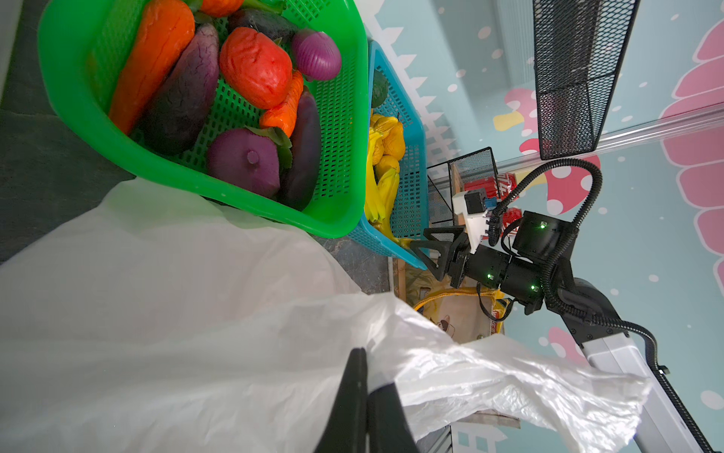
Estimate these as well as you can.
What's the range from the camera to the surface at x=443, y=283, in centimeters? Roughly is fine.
Depth: 51 centimeters.

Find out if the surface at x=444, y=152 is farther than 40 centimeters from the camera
Yes.

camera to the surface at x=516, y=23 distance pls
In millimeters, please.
The surface at x=516, y=23 sits about 449 millimeters away.

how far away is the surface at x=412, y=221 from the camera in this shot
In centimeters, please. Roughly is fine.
Approximately 56 centimeters.

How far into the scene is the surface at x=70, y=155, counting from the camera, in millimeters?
Its depth is about 192 millimeters.

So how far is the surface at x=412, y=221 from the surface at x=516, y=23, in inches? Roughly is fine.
I'd say 15 inches.

